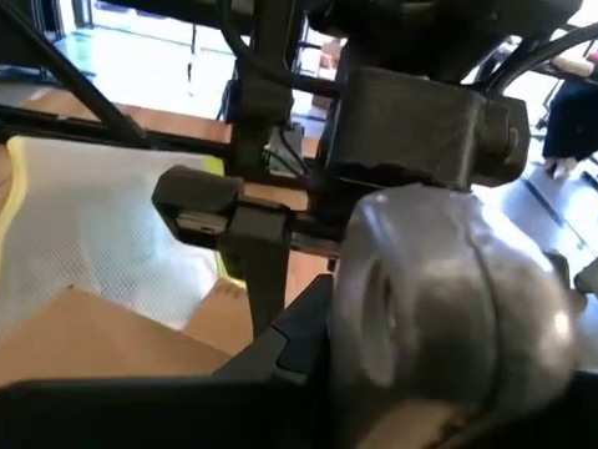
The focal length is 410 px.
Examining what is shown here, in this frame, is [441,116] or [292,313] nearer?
[292,313]

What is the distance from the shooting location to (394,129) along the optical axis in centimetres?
13.6

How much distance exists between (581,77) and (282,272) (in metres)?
2.241

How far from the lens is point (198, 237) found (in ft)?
0.667

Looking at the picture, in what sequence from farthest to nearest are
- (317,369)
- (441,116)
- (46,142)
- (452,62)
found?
(46,142) > (452,62) > (441,116) > (317,369)

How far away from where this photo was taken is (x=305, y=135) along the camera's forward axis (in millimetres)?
711

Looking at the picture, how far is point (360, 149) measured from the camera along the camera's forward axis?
0.137 metres

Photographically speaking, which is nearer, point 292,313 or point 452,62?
point 292,313

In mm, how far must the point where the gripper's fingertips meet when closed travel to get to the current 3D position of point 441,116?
69

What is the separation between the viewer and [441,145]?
134mm

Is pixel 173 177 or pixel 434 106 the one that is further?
pixel 173 177

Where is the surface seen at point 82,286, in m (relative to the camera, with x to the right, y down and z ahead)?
(-0.192, 0.055, 0.372)

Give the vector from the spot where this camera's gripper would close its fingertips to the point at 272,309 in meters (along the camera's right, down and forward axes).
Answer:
(-0.031, 0.020, 0.077)

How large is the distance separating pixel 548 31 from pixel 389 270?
0.145 metres

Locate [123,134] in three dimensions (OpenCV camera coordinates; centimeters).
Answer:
(-23.1, -12.0, 55.0)

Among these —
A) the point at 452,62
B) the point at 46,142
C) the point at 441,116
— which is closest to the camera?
the point at 441,116

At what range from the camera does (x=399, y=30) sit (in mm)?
172

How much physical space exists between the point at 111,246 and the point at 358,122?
1.136 ft

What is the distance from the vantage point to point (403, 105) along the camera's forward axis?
0.445 ft

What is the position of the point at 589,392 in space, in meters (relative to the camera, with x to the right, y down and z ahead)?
(0.027, 0.016, 0.035)

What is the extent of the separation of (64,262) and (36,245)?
0.034 metres

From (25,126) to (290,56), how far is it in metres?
0.368

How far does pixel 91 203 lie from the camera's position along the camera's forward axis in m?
0.447

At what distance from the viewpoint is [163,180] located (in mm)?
179

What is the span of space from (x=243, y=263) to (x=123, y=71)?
290.4 centimetres

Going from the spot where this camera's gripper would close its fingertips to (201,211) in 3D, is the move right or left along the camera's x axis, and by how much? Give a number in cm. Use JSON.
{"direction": "left", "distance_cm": 6.0}

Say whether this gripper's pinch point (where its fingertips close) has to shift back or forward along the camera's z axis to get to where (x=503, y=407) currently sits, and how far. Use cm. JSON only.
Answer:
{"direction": "back", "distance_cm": 5.9}
